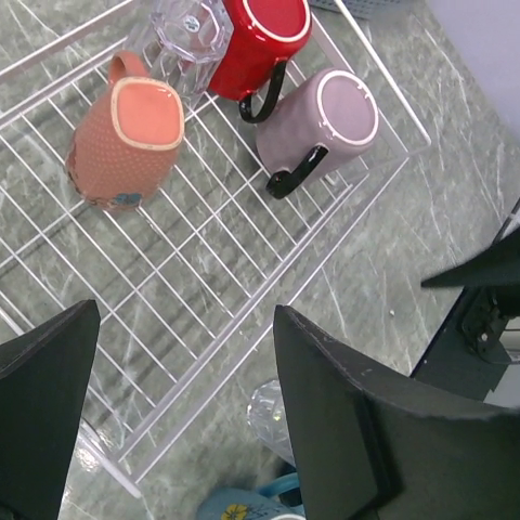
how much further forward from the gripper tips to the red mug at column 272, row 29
29.1 cm

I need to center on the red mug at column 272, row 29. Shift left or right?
Right

